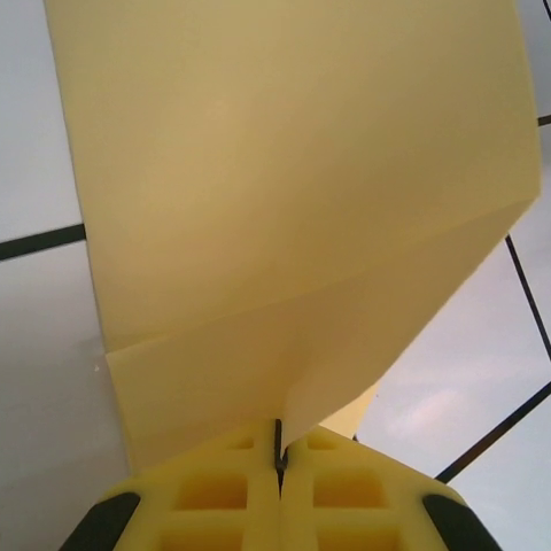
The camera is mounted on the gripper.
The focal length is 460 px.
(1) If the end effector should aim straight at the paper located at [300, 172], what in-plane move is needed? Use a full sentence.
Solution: To line the gripper up with the paper located at [300, 172], it should move 0.2 inches to the right and 1.6 inches up.
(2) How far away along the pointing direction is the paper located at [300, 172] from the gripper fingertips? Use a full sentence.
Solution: Ignoring sideways offset, the paper located at [300, 172] is ahead of the fingertips along the gripper's pointing direction by 2.8 inches.
